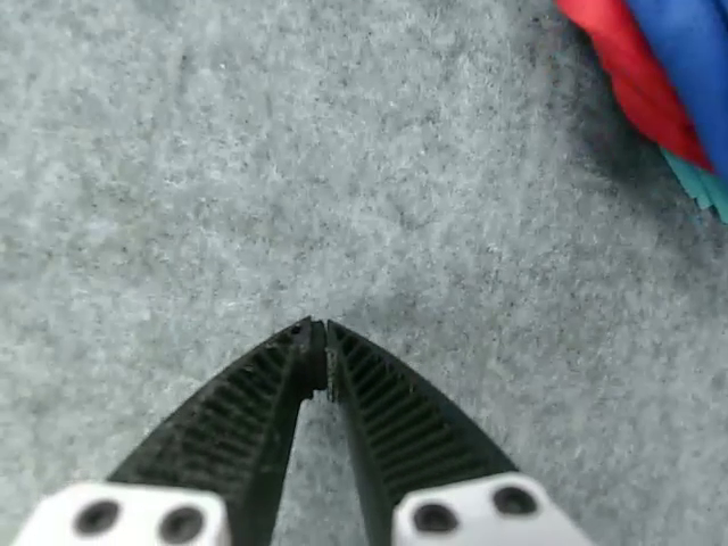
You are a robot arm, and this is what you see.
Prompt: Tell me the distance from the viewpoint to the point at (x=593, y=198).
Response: about 17.7 centimetres

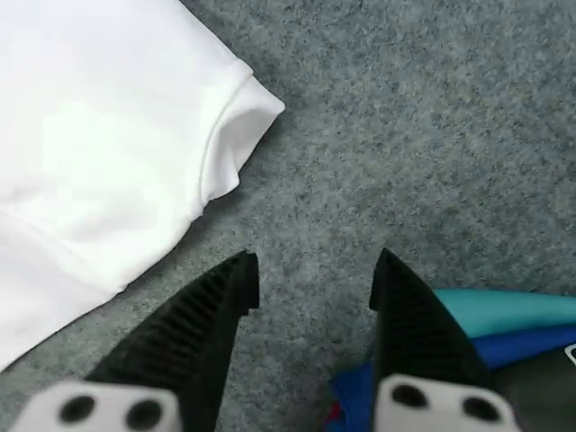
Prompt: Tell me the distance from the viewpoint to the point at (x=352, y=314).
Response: about 22.2 centimetres

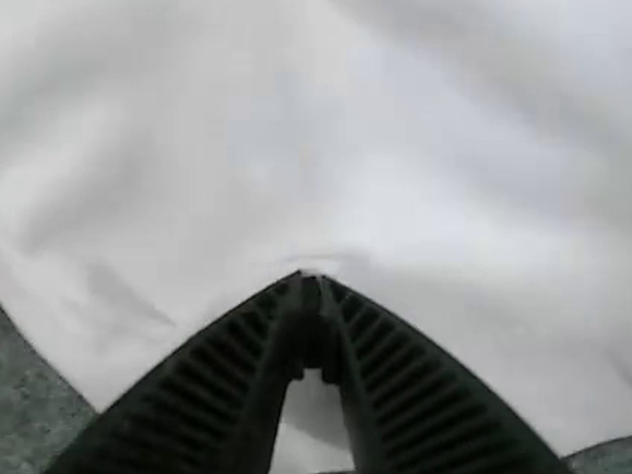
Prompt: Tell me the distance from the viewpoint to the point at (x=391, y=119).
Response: about 13.8 centimetres

